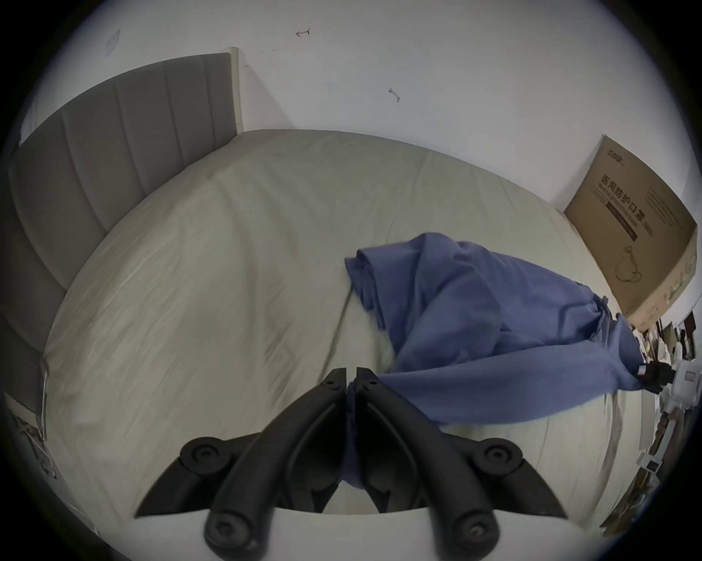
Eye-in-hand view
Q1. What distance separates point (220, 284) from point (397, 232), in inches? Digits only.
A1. 9.0

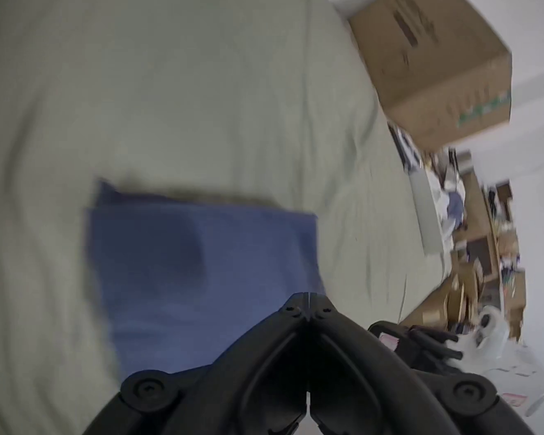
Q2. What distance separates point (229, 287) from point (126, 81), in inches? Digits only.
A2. 8.7

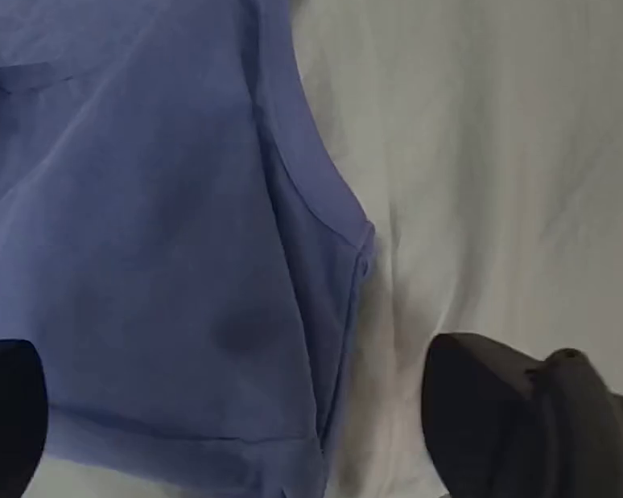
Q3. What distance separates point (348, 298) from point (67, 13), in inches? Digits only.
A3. 9.7

